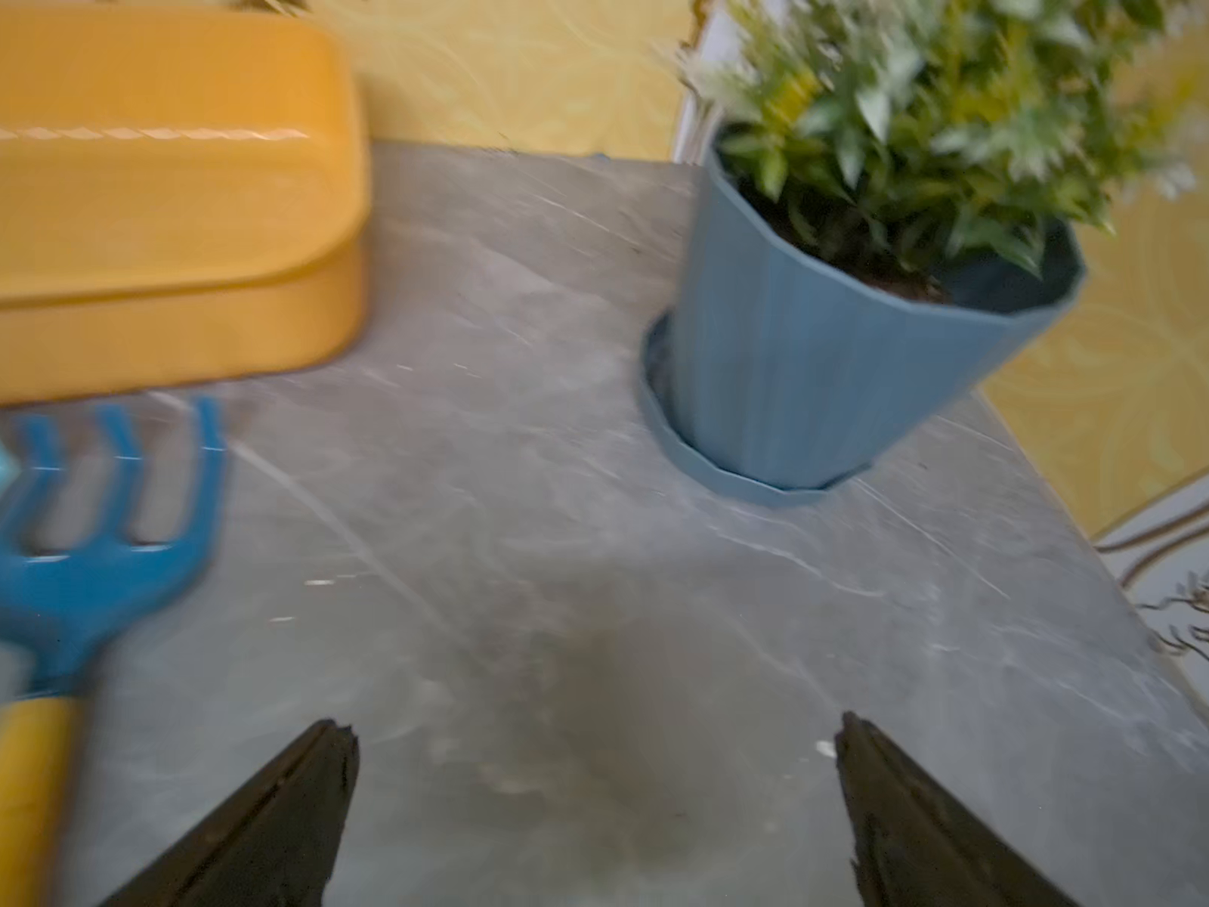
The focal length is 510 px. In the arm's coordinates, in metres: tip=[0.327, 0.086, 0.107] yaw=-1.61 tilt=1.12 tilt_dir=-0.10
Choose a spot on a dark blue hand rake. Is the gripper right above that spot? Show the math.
Dark blue hand rake: at (76, 574)
Spot straight below the gripper: (544, 803)
Gap right in the image: about -0.178 m
Gap up in the image: about 0.063 m
Image right, in the arm's axes = (cos(yaw), sin(yaw)) = (cos(-1.61), sin(-1.61)) = (-0.039, -0.999)
Image up, in the arm's axes = (-sin(yaw), cos(yaw)) = (0.999, -0.039)
Move = gap right * image right + gap up * image up = -0.178 * (-0.039, -0.999) + 0.063 * (0.999, -0.039) = (0.070, 0.175) m
New position = tip + move = (0.327, 0.086) + (0.070, 0.175) = (0.397, 0.261) m
Length of the move = sqrt(0.070^2 + 0.175^2) = 0.188 m
Lined up (within 0.02 m)? 0.188 >= 0.02, so no
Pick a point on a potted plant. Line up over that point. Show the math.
Potted plant: at (823, 314)
Spot straight below the gripper: (544, 803)
Gap right in the image: about 0.075 m
Gap up in the image: about 0.113 m
Image right, in the arm's axes = (cos(yaw), sin(yaw)) = (cos(-1.61), sin(-1.61)) = (-0.039, -0.999)
Image up, in the arm's axes = (-sin(yaw), cos(yaw)) = (0.999, -0.039)
Move = gap right * image right + gap up * image up = 0.075 * (-0.039, -0.999) + 0.113 * (0.999, -0.039) = (0.110, -0.079) m
New position = tip + move = (0.327, 0.086) + (0.110, -0.079) = (0.437, 0.007) m
Length of the move = sqrt(0.110^2 + (-0.079)^2) = 0.135 m
Lined up to begin with (within 0.02 m)? 0.135 >= 0.02, so no
